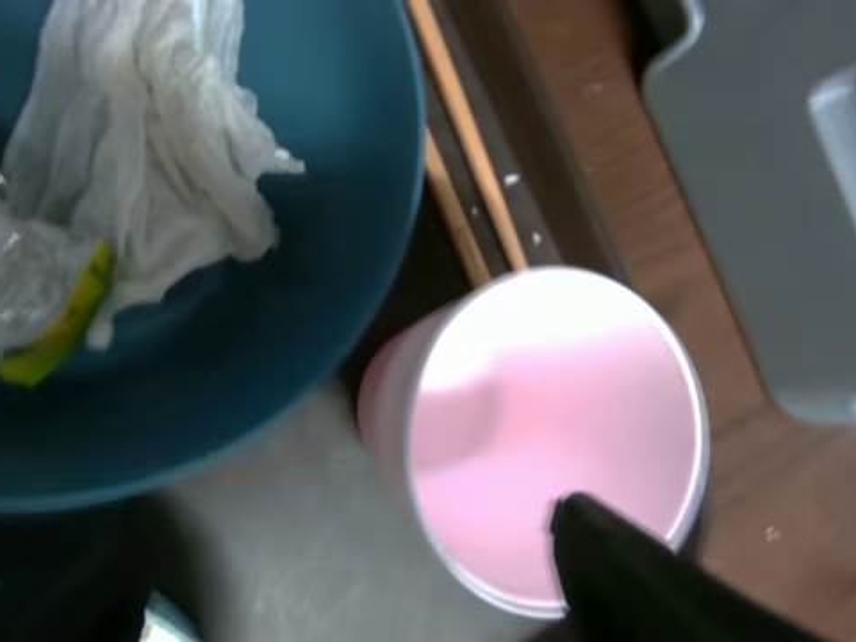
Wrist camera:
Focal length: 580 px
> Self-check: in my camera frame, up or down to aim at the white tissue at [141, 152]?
In the picture, up.
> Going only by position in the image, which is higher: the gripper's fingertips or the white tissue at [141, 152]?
The white tissue at [141, 152] is higher in the image.
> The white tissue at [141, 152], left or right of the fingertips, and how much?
Estimate: 6.1cm to the left.
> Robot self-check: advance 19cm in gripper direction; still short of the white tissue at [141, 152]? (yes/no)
No.
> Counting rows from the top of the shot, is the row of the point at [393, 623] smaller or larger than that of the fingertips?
The row number is larger for the point at [393, 623].
